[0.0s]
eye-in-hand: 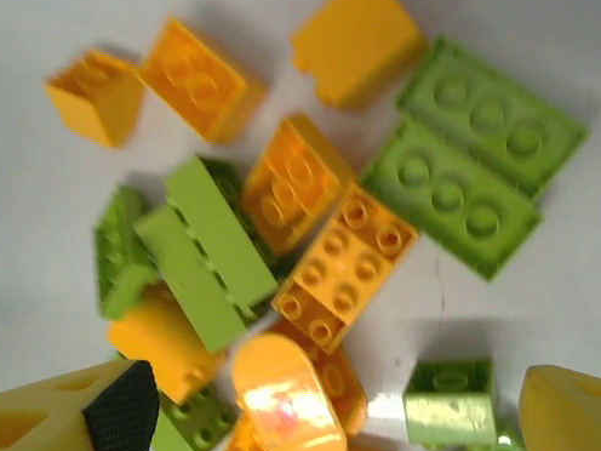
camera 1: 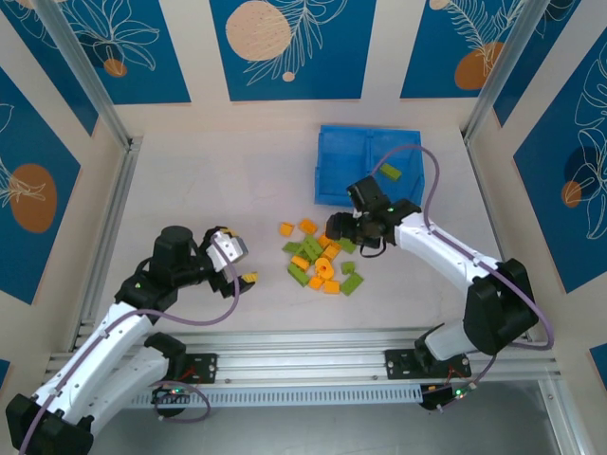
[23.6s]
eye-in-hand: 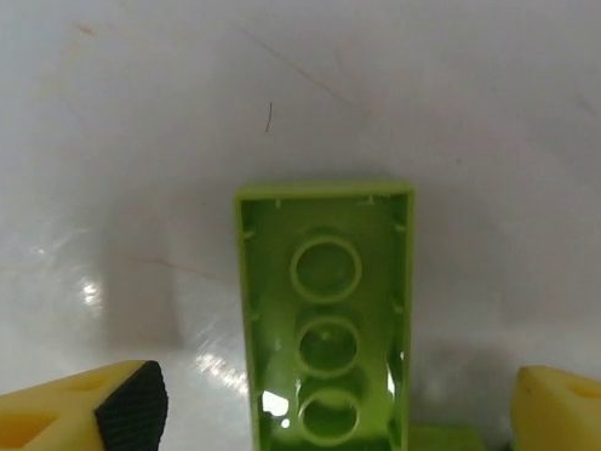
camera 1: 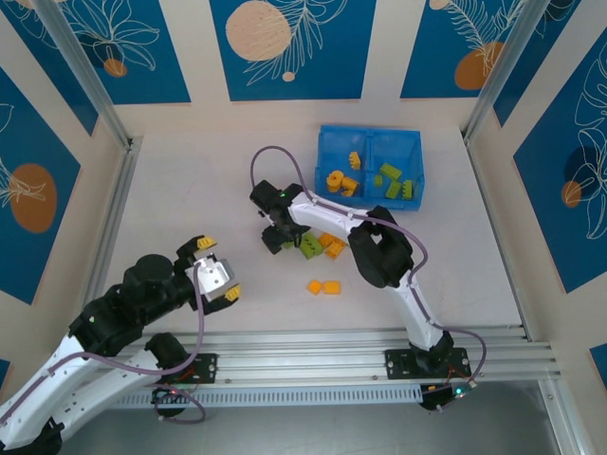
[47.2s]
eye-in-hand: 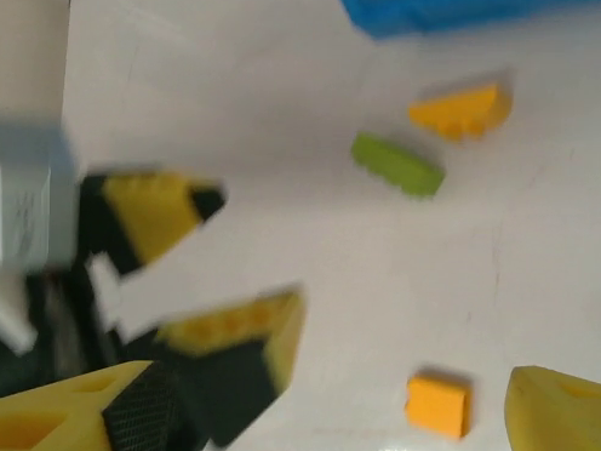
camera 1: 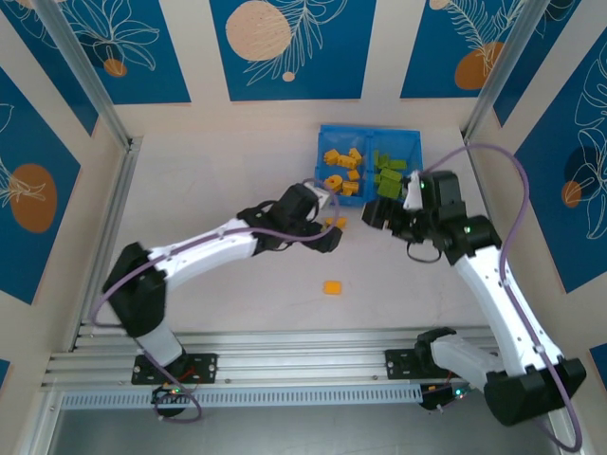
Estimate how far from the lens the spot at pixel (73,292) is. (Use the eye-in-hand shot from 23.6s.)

10.1 centimetres

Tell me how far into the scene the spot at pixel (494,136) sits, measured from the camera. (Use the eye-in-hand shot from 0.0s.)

16.8 centimetres

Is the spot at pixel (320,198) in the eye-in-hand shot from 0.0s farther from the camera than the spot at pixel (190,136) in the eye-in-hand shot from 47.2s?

nope

